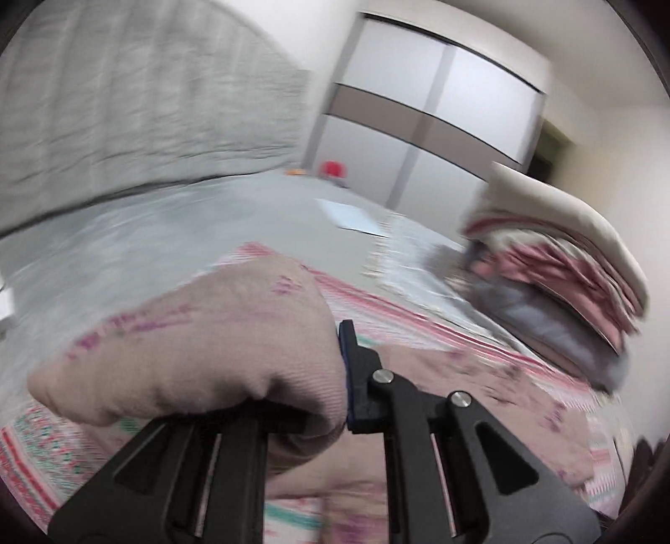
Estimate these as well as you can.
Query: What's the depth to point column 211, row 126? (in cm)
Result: Roughly 70 cm
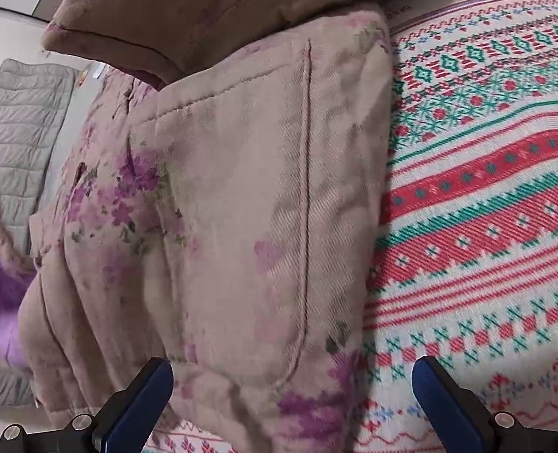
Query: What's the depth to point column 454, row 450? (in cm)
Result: Roughly 6 cm
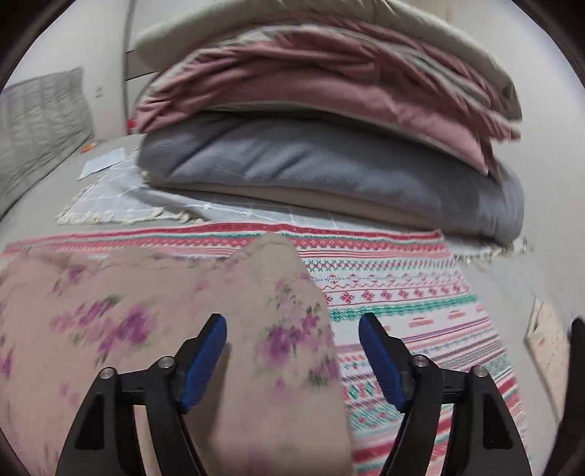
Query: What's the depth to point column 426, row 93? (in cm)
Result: Roughly 26 cm
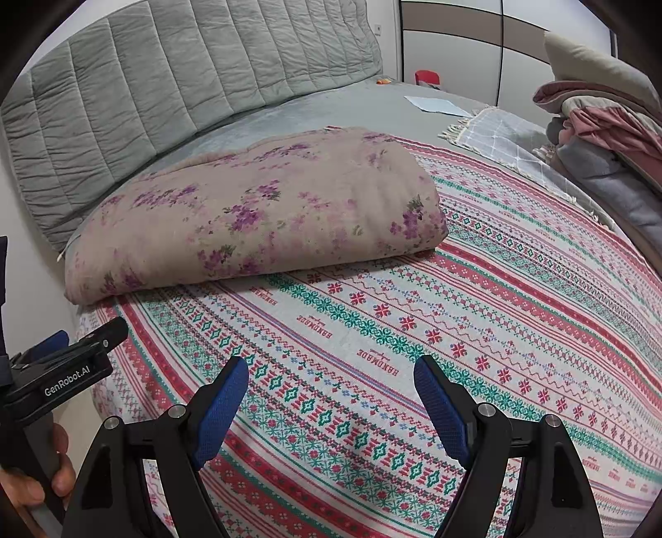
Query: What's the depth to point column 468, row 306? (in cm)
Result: Roughly 24 cm
